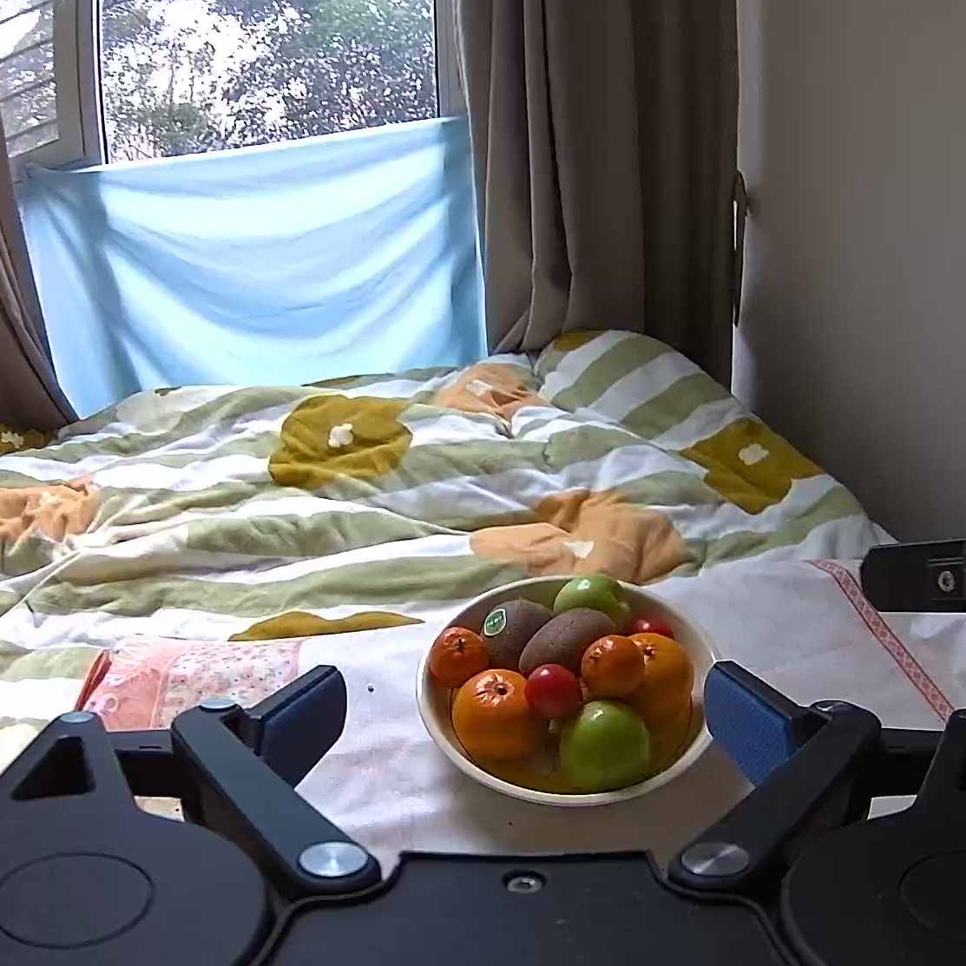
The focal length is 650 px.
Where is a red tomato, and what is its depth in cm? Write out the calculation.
Location: (551, 690)
Edge pixels: (525, 691), (581, 691)
Span in the image = 581 - 525 = 56 px
True span ≈ 3.2 cm
Depth = focal length × true span / span in the image = 650 × 3.2 / 56 = 37.1 cm
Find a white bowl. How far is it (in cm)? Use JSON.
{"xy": [436, 698], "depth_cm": 39.9}
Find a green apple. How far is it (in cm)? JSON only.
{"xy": [604, 745], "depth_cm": 33.7}
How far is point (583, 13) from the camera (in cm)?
99.0
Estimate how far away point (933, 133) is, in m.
0.742
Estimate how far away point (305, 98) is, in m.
1.214
